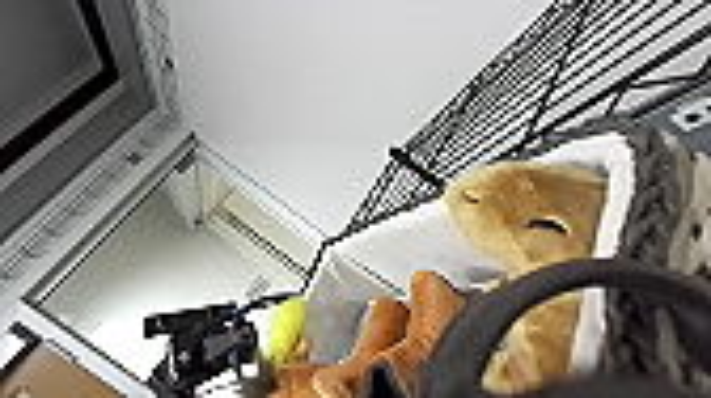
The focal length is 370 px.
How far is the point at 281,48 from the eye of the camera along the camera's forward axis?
0.919 metres

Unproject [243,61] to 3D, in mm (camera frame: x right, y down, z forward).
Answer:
(-289, -399, 1046)

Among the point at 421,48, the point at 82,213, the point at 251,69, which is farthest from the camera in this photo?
the point at 82,213

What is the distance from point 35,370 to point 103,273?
1443mm

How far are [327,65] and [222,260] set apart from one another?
2193 millimetres

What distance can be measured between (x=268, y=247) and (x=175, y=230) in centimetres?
69.0

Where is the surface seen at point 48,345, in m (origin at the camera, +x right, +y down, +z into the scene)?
(-1.024, 0.494, 1.265)

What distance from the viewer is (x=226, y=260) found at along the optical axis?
9.028ft

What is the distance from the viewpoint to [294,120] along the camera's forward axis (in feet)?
3.725

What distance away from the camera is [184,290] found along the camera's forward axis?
2617mm

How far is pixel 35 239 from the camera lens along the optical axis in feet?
4.378

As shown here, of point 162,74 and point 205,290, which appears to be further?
point 205,290

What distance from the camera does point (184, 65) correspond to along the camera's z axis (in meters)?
1.248

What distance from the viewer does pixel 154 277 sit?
2592mm

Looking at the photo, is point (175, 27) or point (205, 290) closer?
point (175, 27)

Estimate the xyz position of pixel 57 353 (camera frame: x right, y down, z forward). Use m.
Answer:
(-0.995, 0.523, 1.266)

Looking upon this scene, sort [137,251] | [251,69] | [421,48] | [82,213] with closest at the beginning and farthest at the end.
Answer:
[421,48] < [251,69] < [82,213] < [137,251]

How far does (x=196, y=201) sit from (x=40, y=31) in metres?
1.272

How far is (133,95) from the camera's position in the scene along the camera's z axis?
1.584m

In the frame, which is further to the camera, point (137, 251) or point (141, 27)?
point (137, 251)

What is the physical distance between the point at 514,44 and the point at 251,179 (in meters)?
1.308

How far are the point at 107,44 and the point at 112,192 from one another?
617 millimetres

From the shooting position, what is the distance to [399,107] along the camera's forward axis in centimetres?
86.3
